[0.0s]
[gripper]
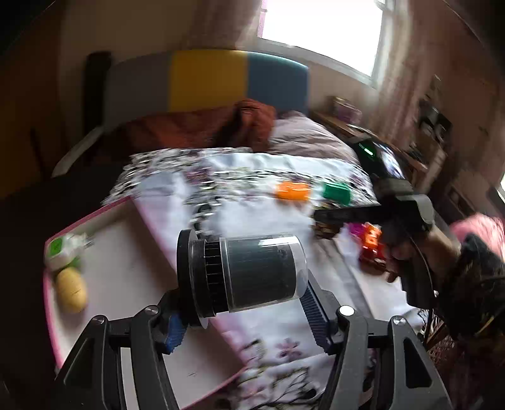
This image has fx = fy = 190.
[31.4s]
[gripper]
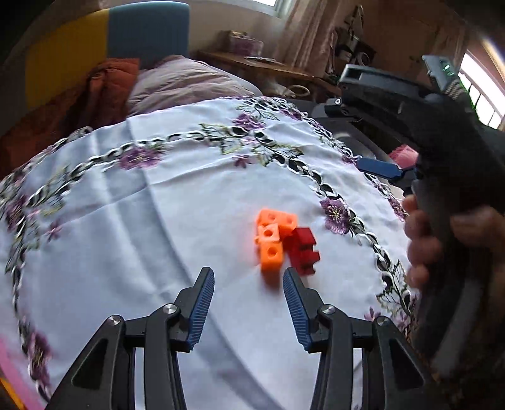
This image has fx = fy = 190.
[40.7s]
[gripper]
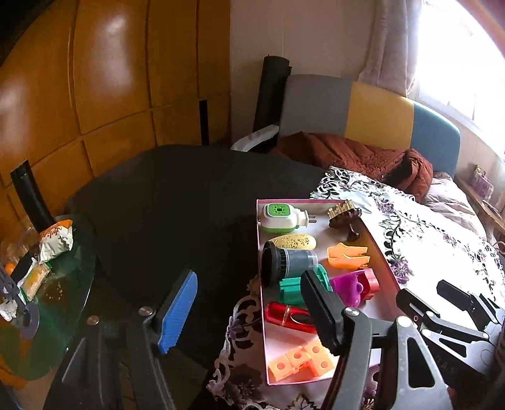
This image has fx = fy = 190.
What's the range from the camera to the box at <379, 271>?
~0.239 m
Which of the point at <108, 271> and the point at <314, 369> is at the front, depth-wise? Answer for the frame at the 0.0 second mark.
The point at <314, 369>
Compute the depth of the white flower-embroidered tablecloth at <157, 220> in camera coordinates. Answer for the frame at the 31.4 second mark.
~0.182 m
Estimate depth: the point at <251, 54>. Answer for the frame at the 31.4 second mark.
~0.897 m
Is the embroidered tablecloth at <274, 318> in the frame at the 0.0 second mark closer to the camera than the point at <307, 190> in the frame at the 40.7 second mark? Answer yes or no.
Yes
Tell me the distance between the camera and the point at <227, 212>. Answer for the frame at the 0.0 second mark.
~0.317 m
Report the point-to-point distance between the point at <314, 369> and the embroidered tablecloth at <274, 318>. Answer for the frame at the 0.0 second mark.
~0.079 m
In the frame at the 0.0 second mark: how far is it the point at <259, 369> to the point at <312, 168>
~0.482 m
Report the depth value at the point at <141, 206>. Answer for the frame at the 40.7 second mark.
~0.397 m
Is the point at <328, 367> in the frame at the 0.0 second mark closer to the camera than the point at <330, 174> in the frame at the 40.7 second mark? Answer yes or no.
Yes
